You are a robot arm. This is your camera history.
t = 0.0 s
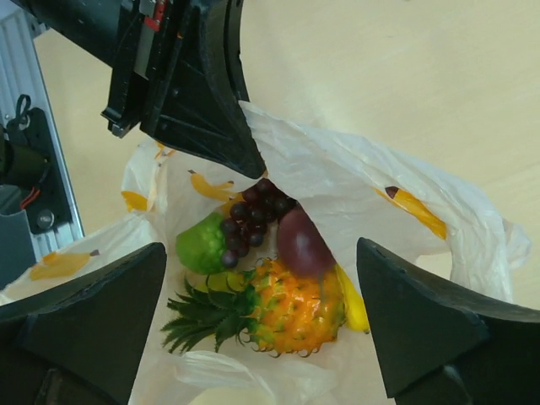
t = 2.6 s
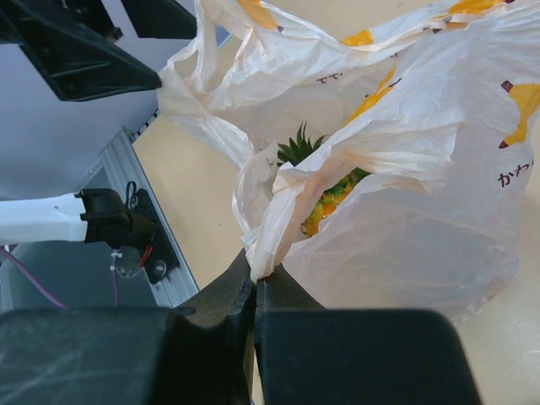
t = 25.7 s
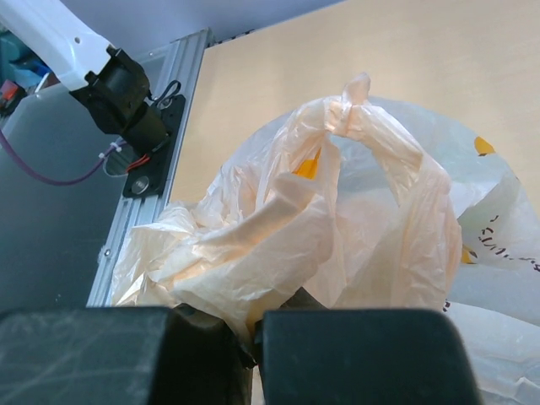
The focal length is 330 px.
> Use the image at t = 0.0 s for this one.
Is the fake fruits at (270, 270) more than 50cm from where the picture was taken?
nope
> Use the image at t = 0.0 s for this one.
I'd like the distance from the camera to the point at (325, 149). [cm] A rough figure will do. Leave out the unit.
19
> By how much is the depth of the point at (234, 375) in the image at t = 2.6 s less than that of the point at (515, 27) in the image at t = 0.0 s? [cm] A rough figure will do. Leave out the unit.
32
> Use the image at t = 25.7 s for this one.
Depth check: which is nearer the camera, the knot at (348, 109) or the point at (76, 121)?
knot at (348, 109)
